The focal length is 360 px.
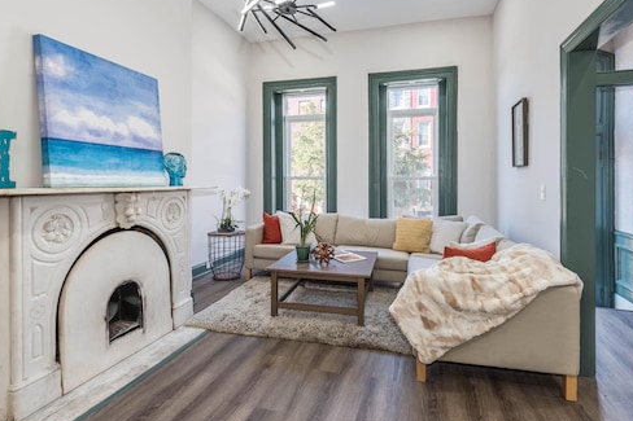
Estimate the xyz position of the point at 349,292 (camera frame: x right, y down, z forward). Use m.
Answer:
(0.35, 0.88, 4.04)

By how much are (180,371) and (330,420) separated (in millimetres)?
1078

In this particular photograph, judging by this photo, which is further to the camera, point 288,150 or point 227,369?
point 288,150

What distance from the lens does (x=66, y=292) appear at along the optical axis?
206 centimetres

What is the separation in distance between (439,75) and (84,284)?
495cm

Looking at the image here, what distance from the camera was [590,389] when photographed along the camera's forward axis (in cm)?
233

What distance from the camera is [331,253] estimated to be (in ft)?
11.7

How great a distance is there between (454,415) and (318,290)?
2.16 m

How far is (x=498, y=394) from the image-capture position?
2.26 metres

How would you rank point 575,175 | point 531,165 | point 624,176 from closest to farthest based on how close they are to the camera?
point 575,175, point 531,165, point 624,176

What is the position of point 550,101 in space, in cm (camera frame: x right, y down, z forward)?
(168, -79, 270)

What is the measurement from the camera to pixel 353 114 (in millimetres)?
5483

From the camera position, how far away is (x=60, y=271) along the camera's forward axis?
2.02 meters

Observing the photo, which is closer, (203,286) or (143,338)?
(143,338)

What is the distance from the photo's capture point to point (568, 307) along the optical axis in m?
2.16

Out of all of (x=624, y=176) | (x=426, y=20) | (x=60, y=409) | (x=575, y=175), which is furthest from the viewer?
(x=426, y=20)

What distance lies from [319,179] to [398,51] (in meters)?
2.23

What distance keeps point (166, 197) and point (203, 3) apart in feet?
9.80

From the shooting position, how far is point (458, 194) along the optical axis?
5.26 m

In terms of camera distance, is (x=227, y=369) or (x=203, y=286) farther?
(x=203, y=286)

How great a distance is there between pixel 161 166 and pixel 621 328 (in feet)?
13.4

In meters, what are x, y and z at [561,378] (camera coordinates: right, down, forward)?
(1.54, 1.06, 2.45)

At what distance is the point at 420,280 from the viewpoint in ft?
7.65
